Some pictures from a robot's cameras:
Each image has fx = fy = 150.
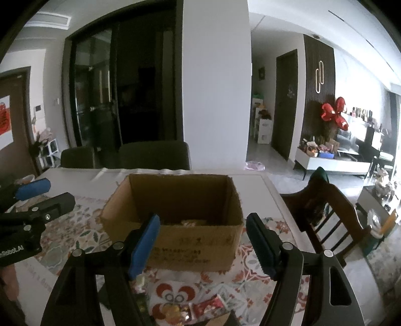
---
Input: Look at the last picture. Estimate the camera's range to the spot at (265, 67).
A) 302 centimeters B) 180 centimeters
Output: A
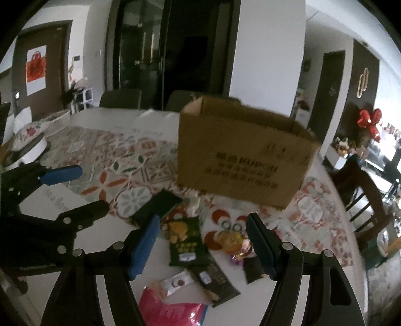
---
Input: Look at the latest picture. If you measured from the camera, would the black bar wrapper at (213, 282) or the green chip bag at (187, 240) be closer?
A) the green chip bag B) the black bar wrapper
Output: B
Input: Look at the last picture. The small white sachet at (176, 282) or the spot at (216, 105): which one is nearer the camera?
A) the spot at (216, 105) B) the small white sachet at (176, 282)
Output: B
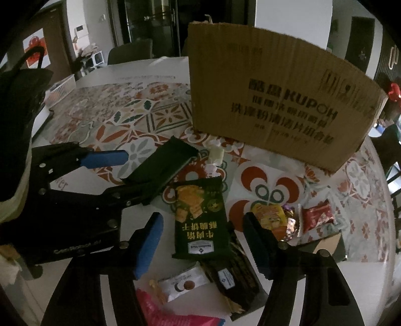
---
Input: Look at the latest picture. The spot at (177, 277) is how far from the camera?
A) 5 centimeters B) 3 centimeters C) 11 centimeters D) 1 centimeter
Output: C
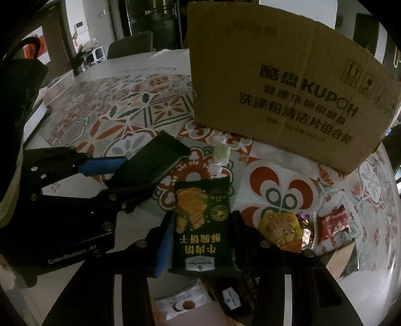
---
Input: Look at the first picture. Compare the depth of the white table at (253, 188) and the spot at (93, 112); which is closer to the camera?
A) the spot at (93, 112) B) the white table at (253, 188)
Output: B
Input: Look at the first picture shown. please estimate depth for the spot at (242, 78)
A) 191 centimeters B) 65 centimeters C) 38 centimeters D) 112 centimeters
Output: D
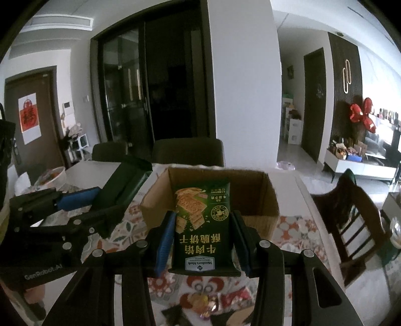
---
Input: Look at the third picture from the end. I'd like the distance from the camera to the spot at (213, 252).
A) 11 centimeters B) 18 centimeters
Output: A
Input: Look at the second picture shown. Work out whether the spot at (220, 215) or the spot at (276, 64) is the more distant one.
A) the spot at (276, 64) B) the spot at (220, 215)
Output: A
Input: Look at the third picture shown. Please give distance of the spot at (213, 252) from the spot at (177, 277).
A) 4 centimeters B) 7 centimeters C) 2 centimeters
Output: A
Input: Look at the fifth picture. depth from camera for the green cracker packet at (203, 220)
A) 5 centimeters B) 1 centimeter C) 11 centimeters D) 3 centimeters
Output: C
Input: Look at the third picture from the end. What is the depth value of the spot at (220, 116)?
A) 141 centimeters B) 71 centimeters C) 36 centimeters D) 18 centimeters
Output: D
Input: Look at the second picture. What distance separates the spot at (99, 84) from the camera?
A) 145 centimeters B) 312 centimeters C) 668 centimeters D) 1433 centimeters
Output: A
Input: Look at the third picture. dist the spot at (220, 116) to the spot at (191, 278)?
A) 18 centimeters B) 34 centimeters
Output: A
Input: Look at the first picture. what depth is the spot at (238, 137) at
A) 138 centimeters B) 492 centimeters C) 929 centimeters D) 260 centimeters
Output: A
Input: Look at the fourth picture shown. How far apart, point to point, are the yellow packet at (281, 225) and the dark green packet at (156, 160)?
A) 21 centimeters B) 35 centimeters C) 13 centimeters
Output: C
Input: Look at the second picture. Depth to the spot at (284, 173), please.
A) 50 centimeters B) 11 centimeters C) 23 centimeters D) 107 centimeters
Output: C
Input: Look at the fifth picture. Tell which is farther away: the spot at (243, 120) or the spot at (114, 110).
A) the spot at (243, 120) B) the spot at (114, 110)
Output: B
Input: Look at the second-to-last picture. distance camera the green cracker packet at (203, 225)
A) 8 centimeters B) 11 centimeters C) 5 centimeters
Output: B
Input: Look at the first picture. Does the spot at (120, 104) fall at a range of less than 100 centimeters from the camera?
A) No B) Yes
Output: A
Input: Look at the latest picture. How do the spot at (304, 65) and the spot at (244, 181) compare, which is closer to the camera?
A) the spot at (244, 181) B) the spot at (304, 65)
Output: A
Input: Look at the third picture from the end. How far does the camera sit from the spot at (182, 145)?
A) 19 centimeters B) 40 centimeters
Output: A
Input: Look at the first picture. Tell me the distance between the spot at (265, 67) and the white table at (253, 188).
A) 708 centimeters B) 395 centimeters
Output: B
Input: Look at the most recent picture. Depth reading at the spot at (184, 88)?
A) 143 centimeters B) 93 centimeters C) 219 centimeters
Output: A
